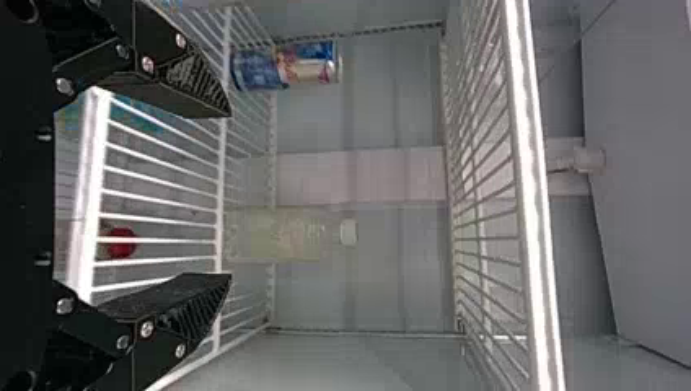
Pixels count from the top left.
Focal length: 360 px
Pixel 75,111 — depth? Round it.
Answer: The range from the camera to pixel 75,111 is 18in.
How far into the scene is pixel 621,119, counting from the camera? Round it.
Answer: Measured from the camera, pixel 621,119 is 17in away.
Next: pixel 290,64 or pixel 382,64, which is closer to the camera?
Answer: When pixel 290,64 and pixel 382,64 are compared by distance to the camera, the closer is pixel 290,64.
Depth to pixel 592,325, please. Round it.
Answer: Pixel 592,325 is at a depth of 19in.
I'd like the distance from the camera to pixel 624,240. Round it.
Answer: Measured from the camera, pixel 624,240 is 17in away.
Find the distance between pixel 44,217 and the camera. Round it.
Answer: In camera coordinates, pixel 44,217 has a depth of 3in.
